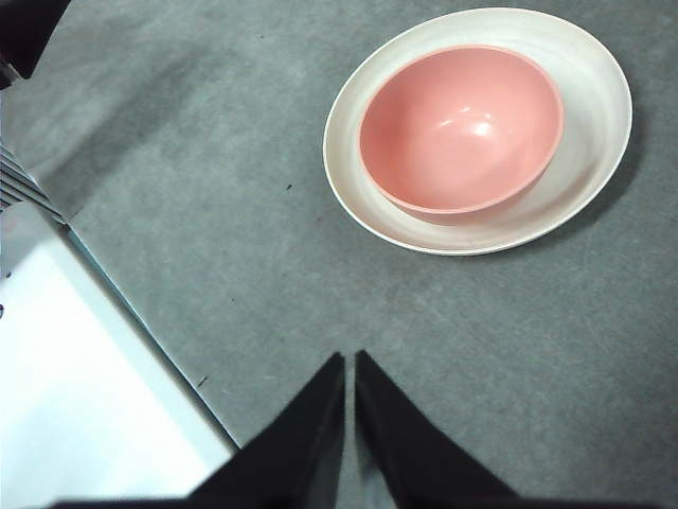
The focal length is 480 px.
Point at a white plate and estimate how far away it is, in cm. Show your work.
Pixel: (587, 73)
Edges: (324, 162), (630, 100)
Size in pixels = sqrt((630 - 324)^2 + (162 - 100)^2) = 312 px
True size ≈ 20.1 cm
Depth = focal length * true size / size in pixels = 480 * 20.1 / 312 = 30.9 cm
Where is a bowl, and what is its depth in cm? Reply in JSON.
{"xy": [462, 127], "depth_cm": 34.9}
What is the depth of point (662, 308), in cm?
26.2
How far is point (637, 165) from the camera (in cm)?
30.1
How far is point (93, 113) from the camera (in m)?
0.491
